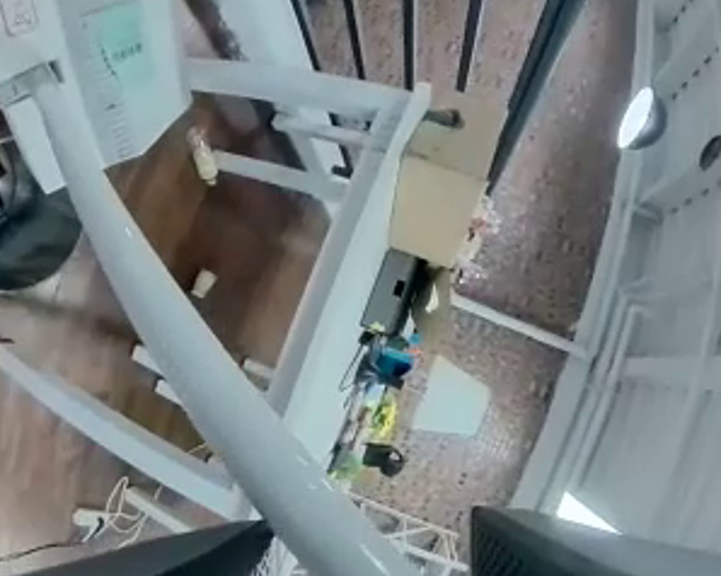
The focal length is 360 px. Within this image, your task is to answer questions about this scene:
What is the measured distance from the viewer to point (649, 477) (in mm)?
2318

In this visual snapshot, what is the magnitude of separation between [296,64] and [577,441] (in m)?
3.92

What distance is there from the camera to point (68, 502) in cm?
92.5

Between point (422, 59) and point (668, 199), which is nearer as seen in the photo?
point (668, 199)

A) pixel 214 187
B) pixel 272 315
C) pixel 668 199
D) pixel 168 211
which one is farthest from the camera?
pixel 668 199

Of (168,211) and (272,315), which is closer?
(168,211)

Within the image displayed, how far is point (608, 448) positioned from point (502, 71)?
14.400 feet

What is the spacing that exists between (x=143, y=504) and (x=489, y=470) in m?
3.56

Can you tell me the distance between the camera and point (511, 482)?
141.29 inches

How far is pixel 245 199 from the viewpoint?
149.5cm

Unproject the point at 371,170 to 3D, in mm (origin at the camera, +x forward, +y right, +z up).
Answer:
(584, 17, 190)

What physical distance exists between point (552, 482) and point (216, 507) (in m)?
4.11

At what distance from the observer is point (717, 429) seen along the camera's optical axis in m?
1.82

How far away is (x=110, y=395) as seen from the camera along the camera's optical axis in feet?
3.43

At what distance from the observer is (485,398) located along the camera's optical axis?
0.94m

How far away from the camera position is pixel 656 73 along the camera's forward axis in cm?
365.5

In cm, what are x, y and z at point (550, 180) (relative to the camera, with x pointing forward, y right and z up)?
(373.7, 208.1, 123.5)
